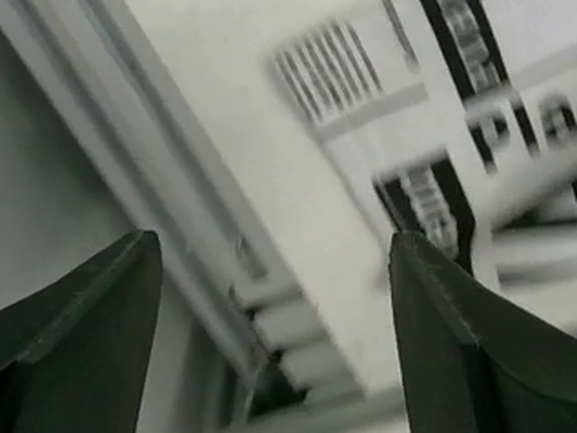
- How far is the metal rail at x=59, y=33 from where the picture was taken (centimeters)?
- Depth: 28 cm.
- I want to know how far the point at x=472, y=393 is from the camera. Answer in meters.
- 0.08 m.
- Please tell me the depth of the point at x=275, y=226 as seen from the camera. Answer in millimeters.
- The camera is 297 mm from the point at x=275, y=226.
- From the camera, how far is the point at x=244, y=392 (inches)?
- Its depth is about 16 in.
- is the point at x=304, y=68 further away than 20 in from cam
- No
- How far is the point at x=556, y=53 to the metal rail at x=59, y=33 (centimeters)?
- Close to 19 cm.
